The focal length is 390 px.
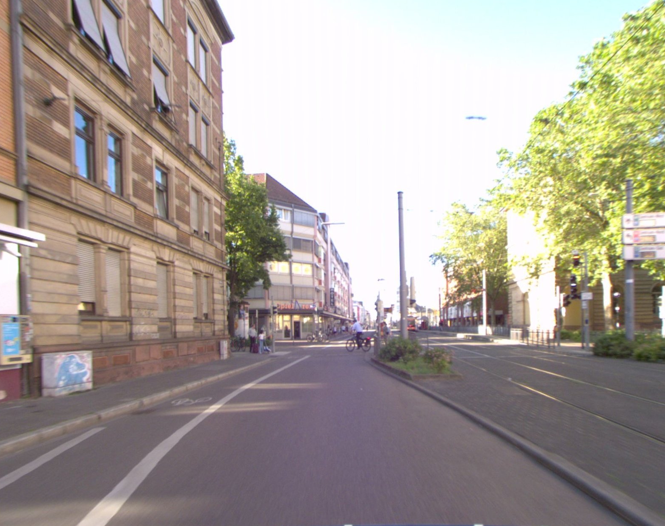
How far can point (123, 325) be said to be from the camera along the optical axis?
1229 cm

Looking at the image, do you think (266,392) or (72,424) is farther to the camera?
(266,392)

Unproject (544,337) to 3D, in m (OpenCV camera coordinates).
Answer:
(11.42, 3.99, 19.84)

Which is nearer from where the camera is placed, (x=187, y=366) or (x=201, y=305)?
(x=187, y=366)

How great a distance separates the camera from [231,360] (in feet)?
61.1

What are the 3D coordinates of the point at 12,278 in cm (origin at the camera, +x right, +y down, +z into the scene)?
(-685, 40, 865)

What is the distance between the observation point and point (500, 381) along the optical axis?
8951mm

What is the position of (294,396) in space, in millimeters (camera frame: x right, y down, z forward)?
(-923, 3262, 9046)

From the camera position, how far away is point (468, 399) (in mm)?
6950

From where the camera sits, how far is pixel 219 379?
1252cm

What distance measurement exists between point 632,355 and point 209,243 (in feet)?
59.5

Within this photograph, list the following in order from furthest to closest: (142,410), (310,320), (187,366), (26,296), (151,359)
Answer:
1. (310,320)
2. (187,366)
3. (151,359)
4. (26,296)
5. (142,410)

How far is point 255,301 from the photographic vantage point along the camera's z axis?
148ft

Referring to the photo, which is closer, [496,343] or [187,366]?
[187,366]

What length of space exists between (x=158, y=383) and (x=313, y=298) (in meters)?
37.6

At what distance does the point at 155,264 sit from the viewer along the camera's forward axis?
46.5 ft

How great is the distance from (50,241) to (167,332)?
5.86 m

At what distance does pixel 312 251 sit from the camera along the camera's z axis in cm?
4991

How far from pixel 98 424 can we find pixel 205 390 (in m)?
4.19

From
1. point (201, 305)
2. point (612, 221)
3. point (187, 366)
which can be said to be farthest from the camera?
point (612, 221)

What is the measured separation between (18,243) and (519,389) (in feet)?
34.8

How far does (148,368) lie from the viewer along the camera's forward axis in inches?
499

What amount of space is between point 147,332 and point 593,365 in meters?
14.6
